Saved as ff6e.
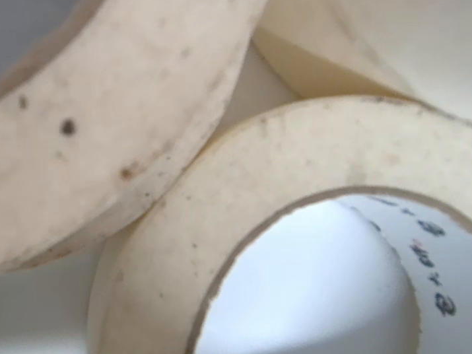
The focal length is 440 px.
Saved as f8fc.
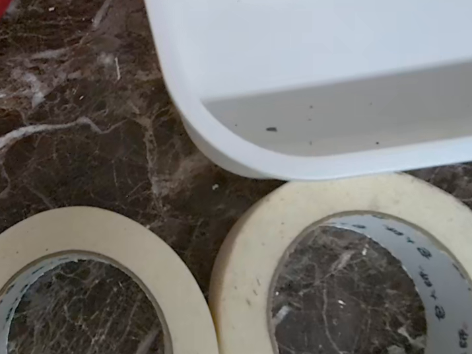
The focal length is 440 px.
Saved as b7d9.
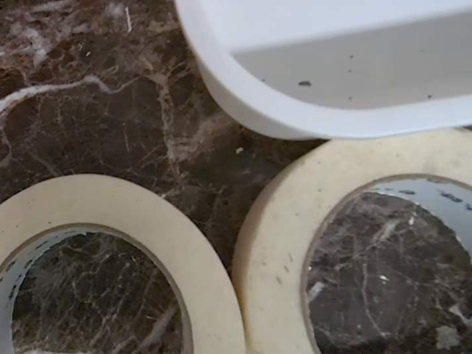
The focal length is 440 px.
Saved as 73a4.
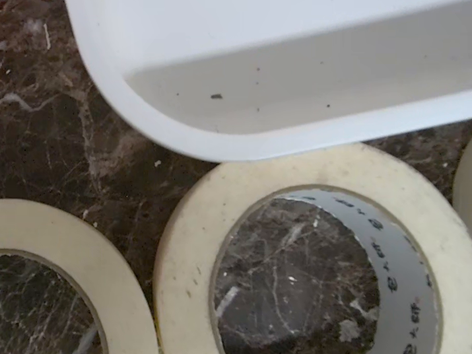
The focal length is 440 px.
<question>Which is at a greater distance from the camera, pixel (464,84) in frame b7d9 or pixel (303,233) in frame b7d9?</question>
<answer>pixel (464,84) in frame b7d9</answer>
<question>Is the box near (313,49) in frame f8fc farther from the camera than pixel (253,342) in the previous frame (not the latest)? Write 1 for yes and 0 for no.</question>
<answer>1</answer>
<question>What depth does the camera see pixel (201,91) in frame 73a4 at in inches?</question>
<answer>roughly 8.3 inches</answer>
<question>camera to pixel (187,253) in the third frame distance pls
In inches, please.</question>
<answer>roughly 6.5 inches</answer>
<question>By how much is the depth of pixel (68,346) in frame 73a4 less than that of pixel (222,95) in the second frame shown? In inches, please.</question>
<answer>2.2 inches</answer>
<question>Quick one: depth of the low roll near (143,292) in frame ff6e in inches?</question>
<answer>roughly 3.6 inches</answer>
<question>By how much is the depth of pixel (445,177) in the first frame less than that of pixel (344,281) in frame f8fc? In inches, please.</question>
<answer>4.8 inches</answer>
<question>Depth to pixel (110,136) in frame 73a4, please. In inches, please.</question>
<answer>roughly 7.9 inches</answer>
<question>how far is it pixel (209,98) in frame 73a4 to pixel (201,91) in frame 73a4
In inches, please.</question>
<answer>roughly 0.2 inches</answer>
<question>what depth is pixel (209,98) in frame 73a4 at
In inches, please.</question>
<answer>roughly 8.3 inches</answer>
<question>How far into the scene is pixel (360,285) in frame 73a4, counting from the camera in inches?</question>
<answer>roughly 8.7 inches</answer>
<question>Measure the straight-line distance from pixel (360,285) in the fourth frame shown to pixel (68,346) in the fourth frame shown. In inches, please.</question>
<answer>roughly 5.1 inches</answer>
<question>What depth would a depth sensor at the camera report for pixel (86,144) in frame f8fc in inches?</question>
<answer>roughly 8.8 inches</answer>
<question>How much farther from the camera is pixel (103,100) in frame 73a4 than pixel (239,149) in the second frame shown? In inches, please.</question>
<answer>1.6 inches</answer>
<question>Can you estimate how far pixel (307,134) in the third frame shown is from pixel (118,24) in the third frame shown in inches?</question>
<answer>roughly 4.6 inches</answer>
